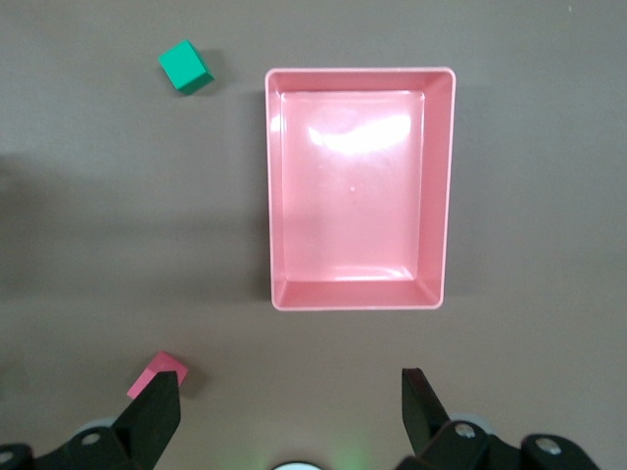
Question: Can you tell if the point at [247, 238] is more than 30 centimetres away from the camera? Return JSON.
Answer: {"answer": true}

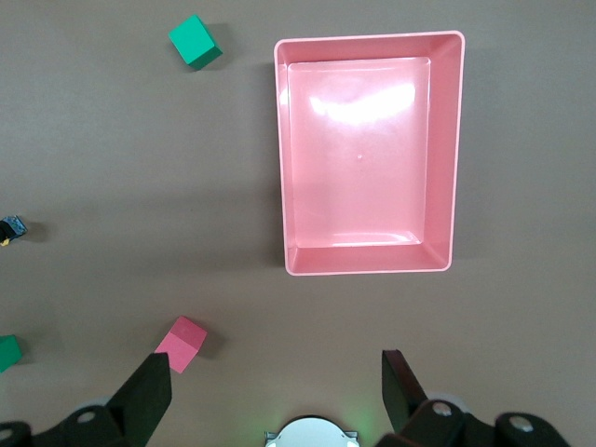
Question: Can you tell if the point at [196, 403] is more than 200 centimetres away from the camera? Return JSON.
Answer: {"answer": false}

